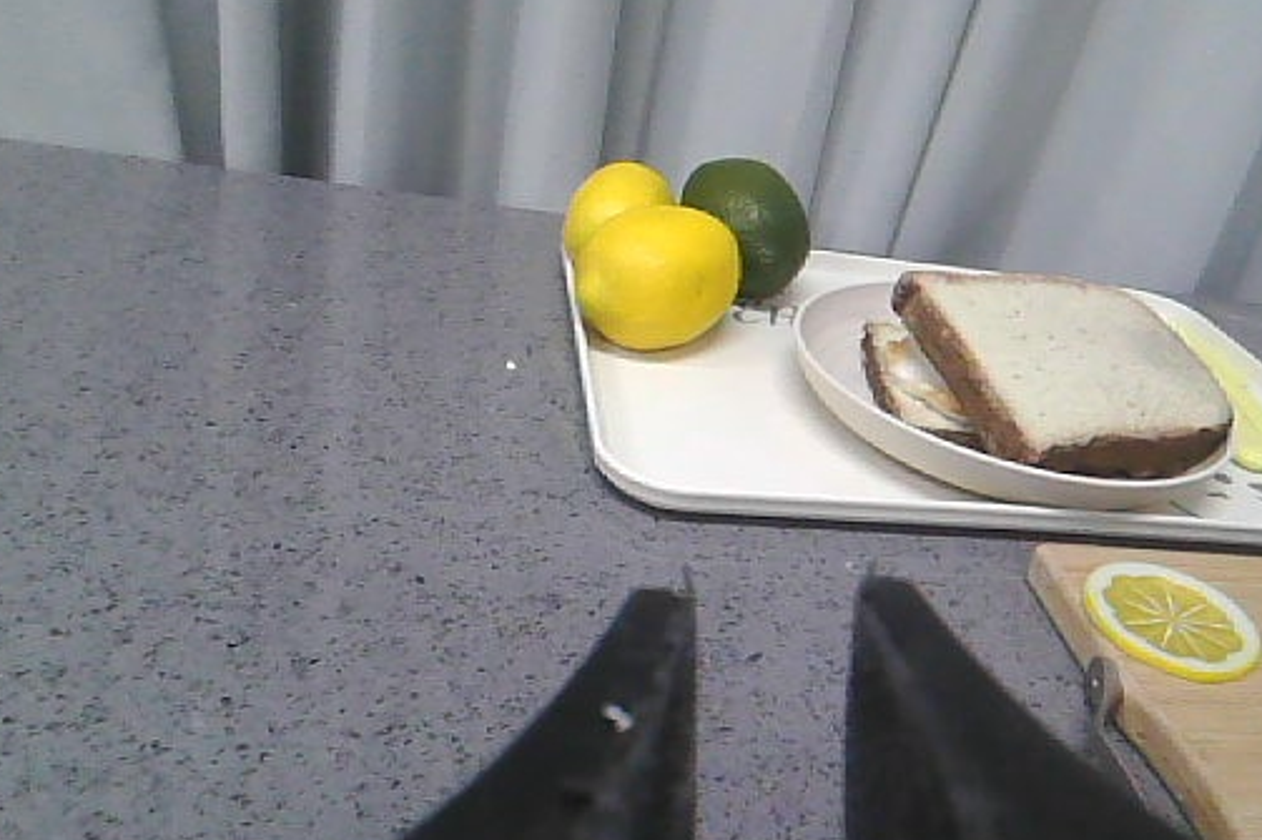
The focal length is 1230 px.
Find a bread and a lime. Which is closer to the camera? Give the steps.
Bread: at (1070, 374), depth ~ 51.5 cm
Lime: at (746, 194), depth ~ 60.8 cm
Depths: 51.5 < 60.8
Closer to the camera: bread
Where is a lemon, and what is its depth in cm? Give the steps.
Pixel: (656, 274)
Edges: (575, 278), (738, 278)
Size in pixels = 738 - 575 = 163 px
Physical size ~ 7.4 cm
Distance from the camera = focal length * physical size / size in pixels = 1230 * 7.4 / 163 = 55.8 cm
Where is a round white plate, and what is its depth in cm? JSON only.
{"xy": [829, 324], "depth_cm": 61.2}
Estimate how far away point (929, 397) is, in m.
0.518
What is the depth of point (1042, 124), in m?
0.780
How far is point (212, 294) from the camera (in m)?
0.530
